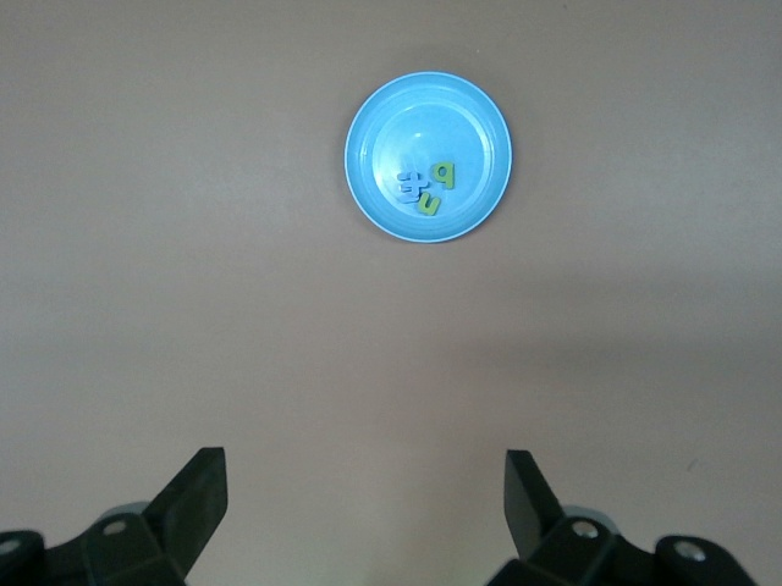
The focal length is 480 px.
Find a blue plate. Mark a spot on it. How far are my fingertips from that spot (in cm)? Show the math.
Where the fingertips would meet: pixel (365, 477), depth ≈ 16.4 cm
Blue plate: pixel (428, 147), depth ≈ 58.1 cm
Ahead = object depth - fingertip depth = 58.1 - 16.4 = 41.7 cm
Right of the fingertips ≈ 5.1 cm
Down from the fingertips ≈ -24.8 cm
Straight-line distance = √(ahead² + right² + down²) = √(41.7² + 5.1² + (-24.8)²) = 48.8 cm
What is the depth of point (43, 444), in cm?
68.3
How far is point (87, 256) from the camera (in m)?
0.64
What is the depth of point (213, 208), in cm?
61.4
